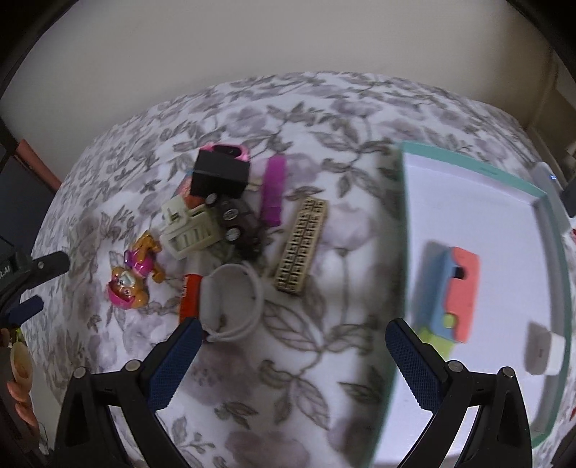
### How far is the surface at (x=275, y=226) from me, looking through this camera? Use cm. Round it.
about 19 centimeters

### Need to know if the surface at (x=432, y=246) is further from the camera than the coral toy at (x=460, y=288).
yes

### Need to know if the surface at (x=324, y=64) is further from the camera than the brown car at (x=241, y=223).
yes

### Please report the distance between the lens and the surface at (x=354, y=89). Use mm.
about 268 millimeters

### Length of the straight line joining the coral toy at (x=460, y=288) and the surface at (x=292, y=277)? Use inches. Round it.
about 5 inches

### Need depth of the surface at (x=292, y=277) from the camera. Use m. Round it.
about 0.16 meters

